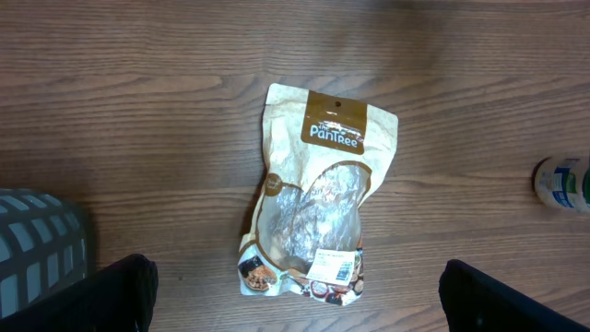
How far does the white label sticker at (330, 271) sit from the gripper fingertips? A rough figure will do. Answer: Looks like 23 cm.
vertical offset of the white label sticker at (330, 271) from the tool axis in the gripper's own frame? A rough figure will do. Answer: It's 16 cm down.
